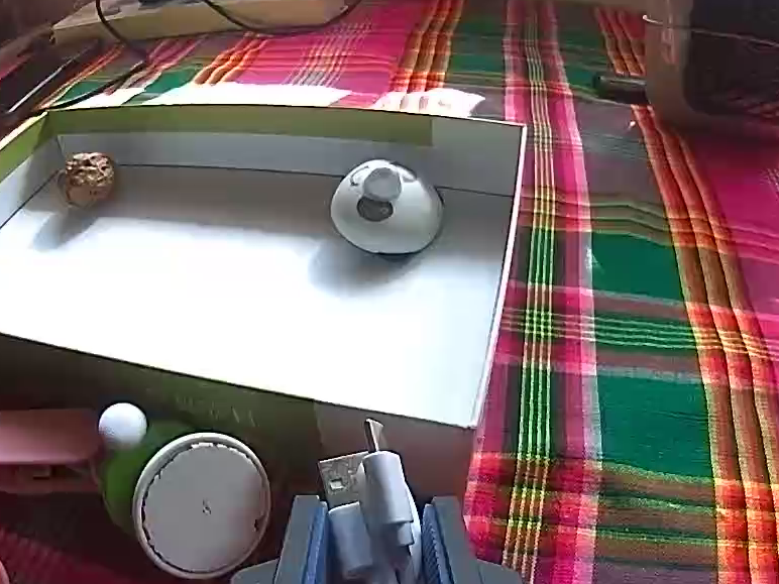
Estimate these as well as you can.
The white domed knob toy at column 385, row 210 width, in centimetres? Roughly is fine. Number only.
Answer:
4
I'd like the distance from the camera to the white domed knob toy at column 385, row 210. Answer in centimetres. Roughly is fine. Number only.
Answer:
22
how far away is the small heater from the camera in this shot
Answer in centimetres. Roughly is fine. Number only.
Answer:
24
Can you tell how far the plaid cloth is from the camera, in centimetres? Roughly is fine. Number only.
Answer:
17
